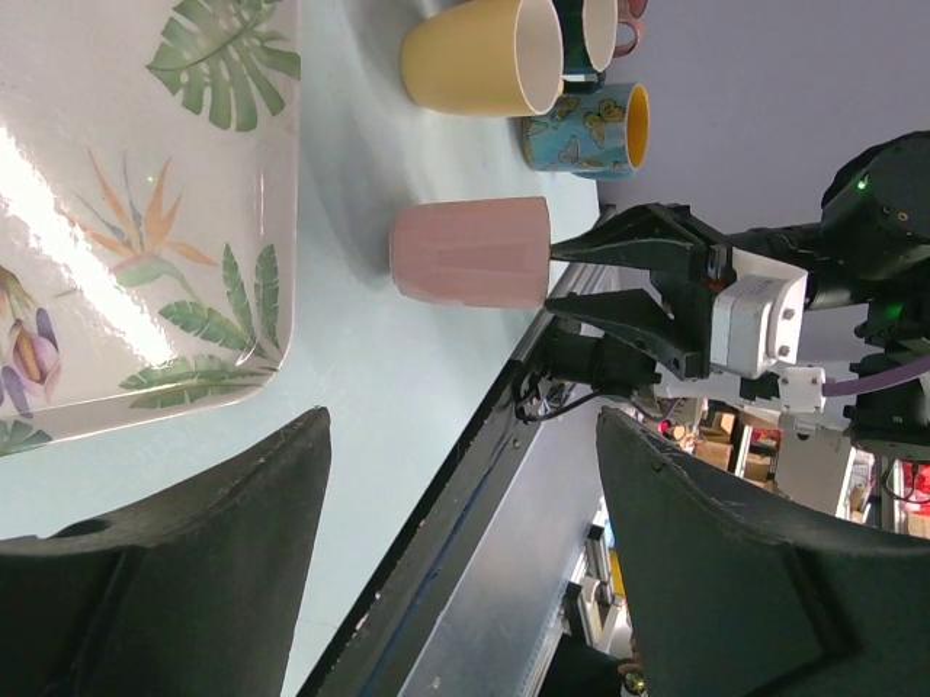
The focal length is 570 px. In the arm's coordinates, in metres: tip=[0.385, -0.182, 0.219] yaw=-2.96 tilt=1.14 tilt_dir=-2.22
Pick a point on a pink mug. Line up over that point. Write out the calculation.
Pink mug: pixel (459, 253)
Spot straight below the gripper: (80, 342)
Error right in the picture ≈ 0.211 m
Error up in the picture ≈ 0.030 m
Picture right, in the arm's axes = (cos(yaw), sin(yaw)) = (cos(-2.96), sin(-2.96)) = (-0.984, -0.181)
Picture up, in the arm's axes = (-sin(yaw), cos(yaw)) = (0.181, -0.984)
Move = error right · picture right + error up · picture up = 0.211 · (-0.984, -0.181) + 0.030 · (0.181, -0.984) = (-0.202, -0.068) m
Target = tip + move = (0.385, -0.182) + (-0.202, -0.068) = (0.183, -0.250) m
Length of the move = √((-0.202)² + (-0.068)²) = 0.213 m
Lined up before the move (within 0.02 m)? 0.213 ≥ 0.02, so no
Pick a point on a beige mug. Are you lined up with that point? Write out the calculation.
Beige mug: pixel (483, 58)
Spot straight below the gripper: (80, 342)
Error right in the picture ≈ 0.238 m
Error up in the picture ≈ 0.159 m
Picture right, in the arm's axes = (cos(yaw), sin(yaw)) = (cos(-2.96), sin(-2.96)) = (-0.984, -0.181)
Picture up, in the arm's axes = (-sin(yaw), cos(yaw)) = (0.181, -0.984)
Move = error right · picture right + error up · picture up = 0.238 · (-0.984, -0.181) + 0.159 · (0.181, -0.984) = (-0.205, -0.200) m
Target = tip + move = (0.385, -0.182) + (-0.205, -0.200) = (0.180, -0.382) m
Length of the move = √((-0.205)² + (-0.200)²) = 0.286 m
Lined up (within 0.02 m)? 0.286 ≥ 0.02, so no
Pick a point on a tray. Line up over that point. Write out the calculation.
Tray: pixel (150, 109)
Spot straight below the gripper: (80, 342)
Error right in the picture ≈ 0.045 m
Error up in the picture ≈ 0.105 m
Picture right, in the arm's axes = (cos(yaw), sin(yaw)) = (cos(-2.96), sin(-2.96)) = (-0.984, -0.181)
Picture up, in the arm's axes = (-sin(yaw), cos(yaw)) = (0.181, -0.984)
Move = error right · picture right + error up · picture up = 0.045 · (-0.984, -0.181) + 0.105 · (0.181, -0.984) = (-0.025, -0.111) m
Target = tip + move = (0.385, -0.182) + (-0.025, -0.111) = (0.360, -0.293) m
Length of the move = √((-0.025)² + (-0.111)²) = 0.114 m
Lined up before the move (within 0.02 m)? 0.114 ≥ 0.02, so no
